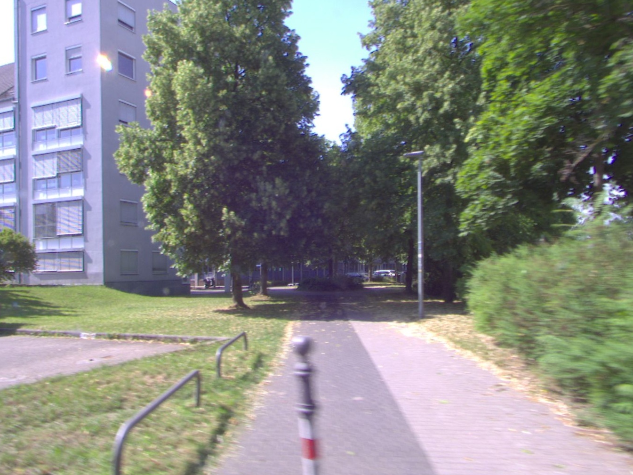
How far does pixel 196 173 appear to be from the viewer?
14.7 metres

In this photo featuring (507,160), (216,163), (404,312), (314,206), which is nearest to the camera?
(507,160)

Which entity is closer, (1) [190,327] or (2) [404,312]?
(1) [190,327]

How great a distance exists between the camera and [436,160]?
13.7 metres

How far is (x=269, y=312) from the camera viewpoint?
1610cm

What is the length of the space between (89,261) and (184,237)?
55.0ft

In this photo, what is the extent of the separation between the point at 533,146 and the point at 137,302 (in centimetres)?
1870

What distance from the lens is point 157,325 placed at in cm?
1183

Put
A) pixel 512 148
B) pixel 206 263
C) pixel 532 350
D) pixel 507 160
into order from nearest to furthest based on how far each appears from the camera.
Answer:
pixel 532 350, pixel 512 148, pixel 507 160, pixel 206 263

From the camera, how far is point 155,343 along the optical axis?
907 cm

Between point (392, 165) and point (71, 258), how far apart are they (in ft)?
73.2

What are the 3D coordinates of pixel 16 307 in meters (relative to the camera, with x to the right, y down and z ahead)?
(-11.06, 2.48, 16.69)

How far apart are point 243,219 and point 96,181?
17.8 metres

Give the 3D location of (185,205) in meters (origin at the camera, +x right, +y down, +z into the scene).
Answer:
(-4.60, -1.07, 16.12)

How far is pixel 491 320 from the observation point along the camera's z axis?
8297 mm

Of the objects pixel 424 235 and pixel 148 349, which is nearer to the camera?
pixel 148 349

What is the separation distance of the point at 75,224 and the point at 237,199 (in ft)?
60.9

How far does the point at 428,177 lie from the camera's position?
15.4 meters

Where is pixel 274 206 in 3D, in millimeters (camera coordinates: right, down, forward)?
(-1289, -873, 13948)

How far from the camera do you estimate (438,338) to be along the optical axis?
961cm

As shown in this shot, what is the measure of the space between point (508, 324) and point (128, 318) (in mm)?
11312

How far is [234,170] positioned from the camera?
15528mm

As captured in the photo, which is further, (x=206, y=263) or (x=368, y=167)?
(x=206, y=263)
